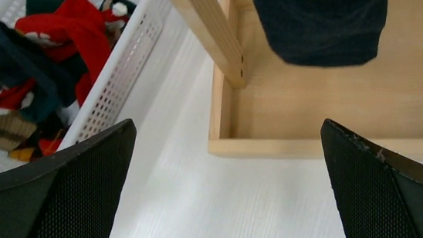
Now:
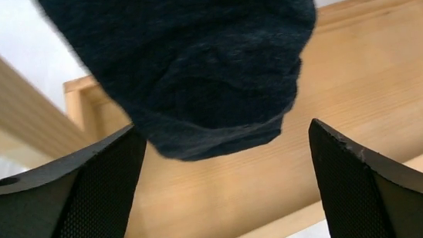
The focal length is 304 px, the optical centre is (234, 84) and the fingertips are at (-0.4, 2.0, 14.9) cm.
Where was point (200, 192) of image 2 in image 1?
[301, 101]
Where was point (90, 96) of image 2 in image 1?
[238, 1]
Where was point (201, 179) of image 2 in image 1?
[306, 91]
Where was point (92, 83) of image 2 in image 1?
out of view
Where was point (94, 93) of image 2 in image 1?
out of view
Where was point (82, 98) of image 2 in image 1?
[231, 0]
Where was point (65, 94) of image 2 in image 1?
out of view
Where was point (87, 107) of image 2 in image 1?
[234, 9]
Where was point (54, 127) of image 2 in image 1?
[210, 6]
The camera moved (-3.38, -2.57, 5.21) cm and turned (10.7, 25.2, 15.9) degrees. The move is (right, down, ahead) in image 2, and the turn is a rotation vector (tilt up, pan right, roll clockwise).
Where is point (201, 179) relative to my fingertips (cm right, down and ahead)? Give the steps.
Same point in image 1: (306, 91)
Lens distortion: small
Corrected for the turn = (306, 91) rotated by (-10.7, -25.2, -15.9) degrees = (179, 147)
Parallax in y = 147 - 179 = -32 px
Pixels from centre = 147 - 84 = 63 px
Depth = (focal length * move down - pixels from centre * move ahead) / parallax = (304 * (-2.57) - 63 * 5.21) / (-32) = (-781.28 - 328.23) / (-32) = -1109.51 / (-32) = 34.7 cm
Right of the camera = (x - centre x) * depth / focal length = (201 - 234) * 34.7 / 304 = -3.8 cm
Down from the camera = (y - centre y) * depth / focal length = (179 - 84) * 34.7 / 304 = 10.8 cm
From the fingertips = (right, down, depth) - fingertips = (-3.8, 10.8, 34.7) - (-0.4, 2.0, 14.9) = (-3.4, 8.8, 19.8) cm
Is that point where the fingertips would close? no
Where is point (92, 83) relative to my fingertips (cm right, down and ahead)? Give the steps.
Same point in image 1: out of view, so can't triangulate
Estimated depth: about 34.4 cm
Right of the camera: about -16.3 cm
Down from the camera: about -0.2 cm
From the fingertips = (right, down, depth) - fingertips = (-16.3, -0.2, 34.4) - (-0.4, 2.0, 14.9) = (-15.9, -2.2, 19.5) cm
Is that point where the fingertips would close? no
